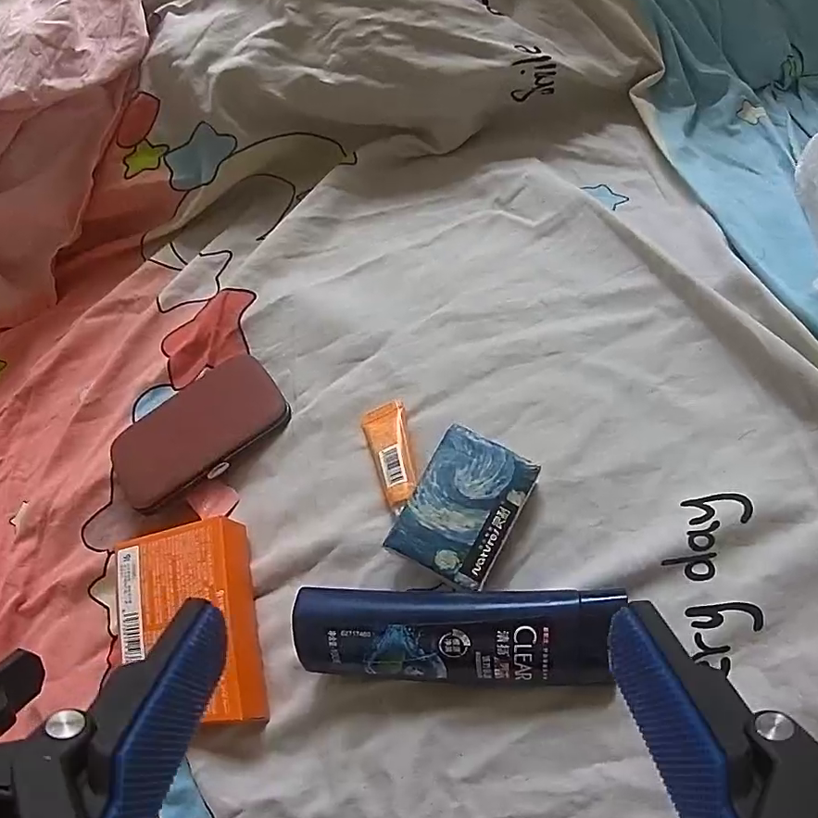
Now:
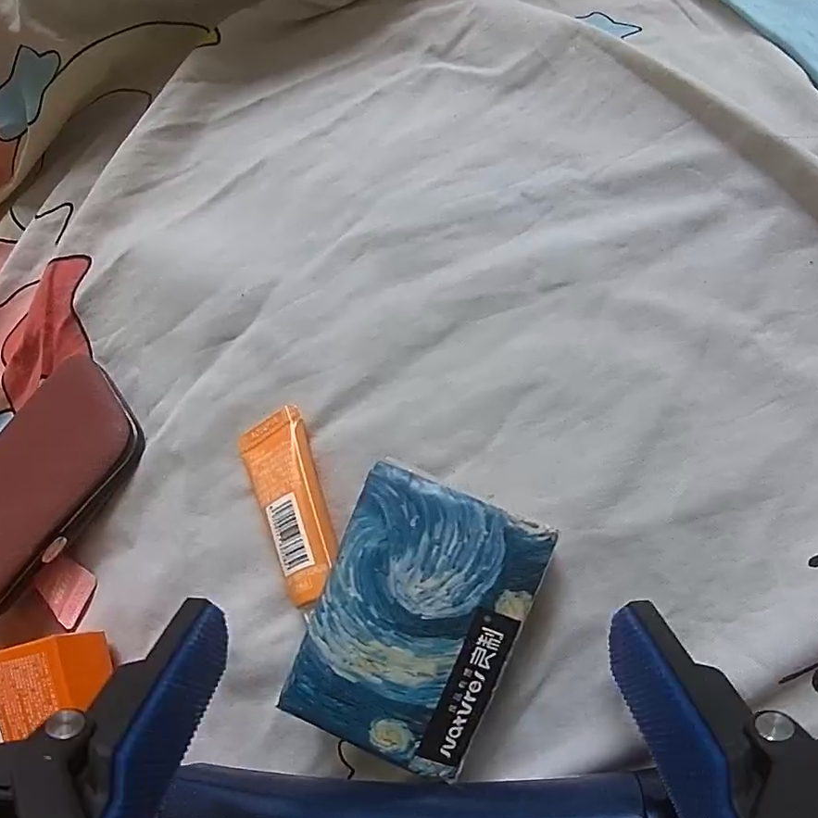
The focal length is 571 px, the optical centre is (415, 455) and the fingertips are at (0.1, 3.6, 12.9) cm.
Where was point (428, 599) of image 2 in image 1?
[473, 489]
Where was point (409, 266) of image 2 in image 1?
[473, 334]
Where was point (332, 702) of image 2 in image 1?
[416, 540]
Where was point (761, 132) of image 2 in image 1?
[681, 275]
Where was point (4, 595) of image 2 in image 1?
[168, 497]
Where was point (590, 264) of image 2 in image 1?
[572, 343]
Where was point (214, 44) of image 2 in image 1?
[352, 164]
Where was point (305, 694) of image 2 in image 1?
[402, 535]
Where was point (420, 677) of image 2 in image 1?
[465, 528]
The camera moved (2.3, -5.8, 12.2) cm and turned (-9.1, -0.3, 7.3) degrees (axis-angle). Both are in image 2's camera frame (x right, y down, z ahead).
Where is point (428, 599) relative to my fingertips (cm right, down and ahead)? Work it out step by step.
In image 1: (473, 489)
Lens distortion: small
With the camera's turn undone = (473, 489) rotated by (9.1, 0.3, -7.3) degrees = (474, 390)
Disparity in y = 390 - 599 = -209 px
Pixels from centre = 390 - 455 = -65 px
Depth = (focal length * move down - pixels from centre * move ahead) / disparity = (571 * (-5.8) - (-65) * 12.2) / (-209) = (-3311.8 - (-793)) / (-209) = -2518.8 / (-209) = 12.1 cm
Right of the camera = (x - centre x) * depth / focal length = (428 - 415) * 12.1 / 571 = 0.3 cm
Down from the camera = (y - centre y) * depth / focal length = (599 - 455) * 12.1 / 571 = 3.1 cm
Offset = (right, down, depth) - fingertips = (0.3, 3.1, 12.1) - (0.1, 3.6, 12.9) = (0.2, -0.5, -0.8) cm
Would the fingertips close on that exact spot? yes
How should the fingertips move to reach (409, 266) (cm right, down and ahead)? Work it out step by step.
In image 1: (473, 334)
Lens distortion: small
With the camera's turn undone = (473, 334) rotated by (9.1, 0.3, -7.3) degrees = (456, 228)
Disparity in x = 456 - 409 = 47 px
Pixels from centre = 456 - 415 = 41 px
Depth = (focal length * move right - pixels from centre * move ahead) / disparity = (571 * 2.3 - 41 * 12.2) / 47 = (1313.3 - 500.2) / 47 = 813.1 / 47 = 17.3 cm
Right of the camera ~ -0.2 cm
Down from the camera ~ -5.9 cm
Offset = (right, down, depth) - fingertips = (-0.2, -5.9, 17.3) - (0.1, 3.6, 12.9) = (-0.3, -9.5, 4.4) cm
Would the fingertips close on that exact spot? no
